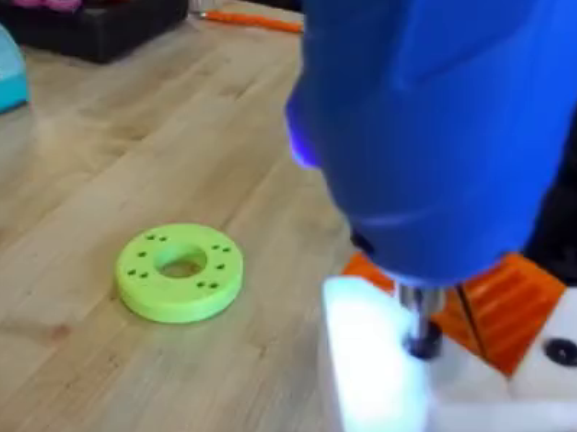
camera-to-spot at [104, 194] distance: 456 mm
camera range to the spot at [558, 380]: 85 mm
viewer distance to the spot at [509, 220]: 80 mm
Euclidean the spot at [229, 244]–the spot at [509, 220]: 321 mm
farther of the spot at [158, 411] and the spot at [229, 244]: the spot at [229, 244]
